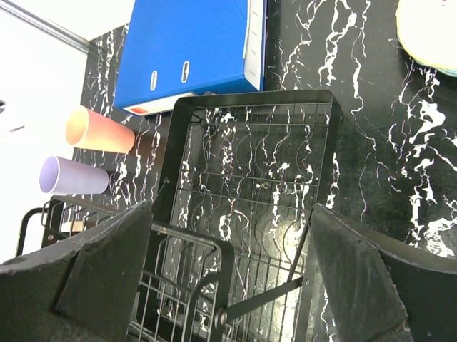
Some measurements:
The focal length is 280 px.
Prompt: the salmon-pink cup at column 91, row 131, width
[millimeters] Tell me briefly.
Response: Close to 75 mm.

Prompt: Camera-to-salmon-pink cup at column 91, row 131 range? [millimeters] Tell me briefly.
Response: Around 555 mm.

